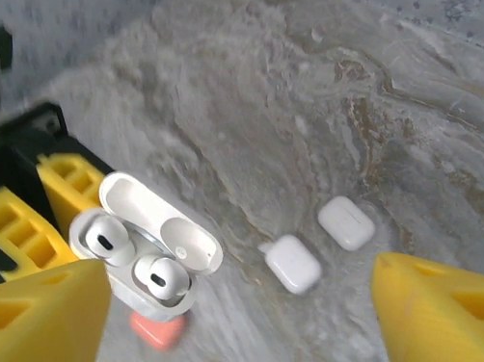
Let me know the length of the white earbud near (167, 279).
~2.2 cm
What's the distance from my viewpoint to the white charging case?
~15.6 cm
